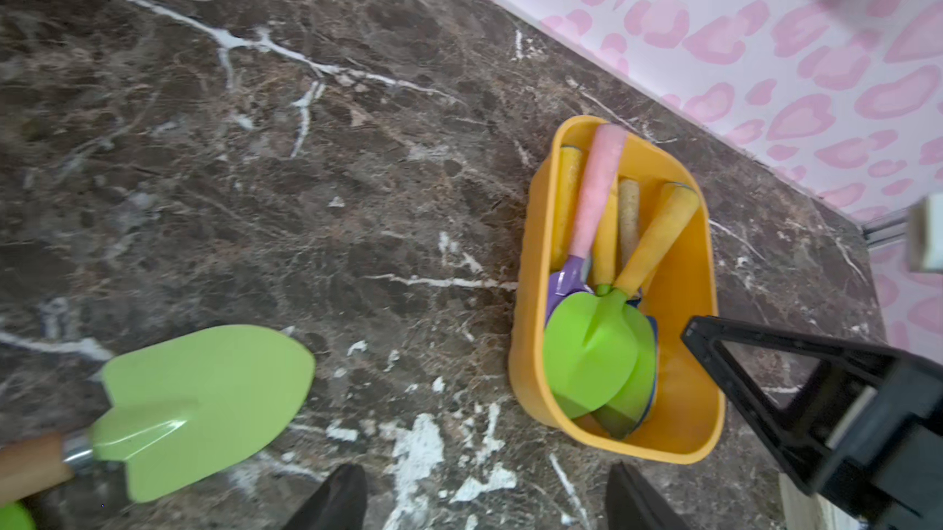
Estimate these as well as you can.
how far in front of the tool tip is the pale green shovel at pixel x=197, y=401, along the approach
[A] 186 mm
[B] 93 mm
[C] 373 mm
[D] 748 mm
[B] 93 mm

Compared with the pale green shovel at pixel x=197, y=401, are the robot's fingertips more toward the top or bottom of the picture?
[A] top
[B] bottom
[B] bottom

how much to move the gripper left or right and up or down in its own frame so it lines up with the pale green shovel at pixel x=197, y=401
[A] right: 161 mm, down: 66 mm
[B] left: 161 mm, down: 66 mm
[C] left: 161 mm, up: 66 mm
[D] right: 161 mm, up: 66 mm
[B] left: 161 mm, down: 66 mm

